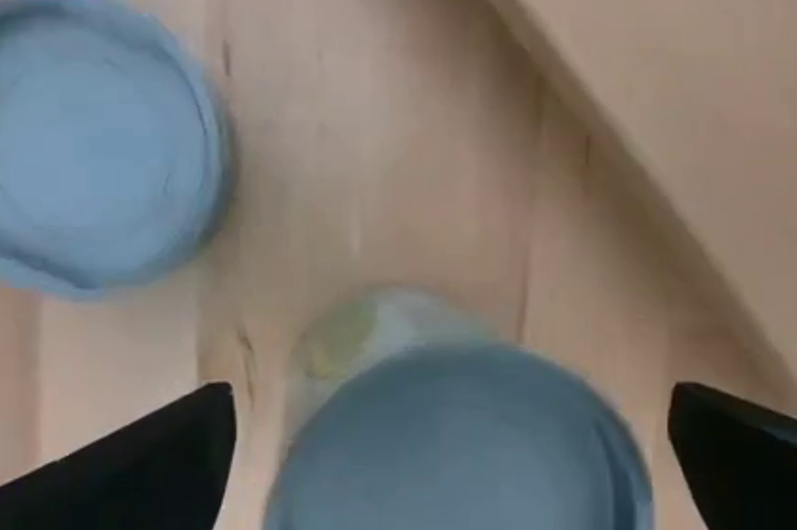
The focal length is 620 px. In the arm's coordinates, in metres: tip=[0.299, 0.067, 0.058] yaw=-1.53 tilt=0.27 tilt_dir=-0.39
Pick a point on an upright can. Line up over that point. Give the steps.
Upright can: at (452, 492)
Going straight down, the gripper lands at: (464, 402)
Error right in the image ≈ -0.003 m
Error up in the image ≈ -0.012 m
Image right, in the arm's axes = (cos(yaw), sin(yaw)) = (cos(-1.53), sin(-1.53)) = (0.041, -0.999)
Image up, in the arm's axes = (-sin(yaw), cos(yaw)) = (0.999, 0.041)
Move = error right × image right + error up × image up = -0.003 × (0.041, -0.999) + (-0.012) × (0.999, 0.041) = (-0.012, 0.003) m
Goal = tip + move = (0.299, 0.067) + (-0.012, 0.003) = (0.287, 0.070) m
Length of the move = √((-0.012)² + 0.003²) = 0.012 m
Already lined up (within 0.02 m)? 0.012 < 0.02, so yes
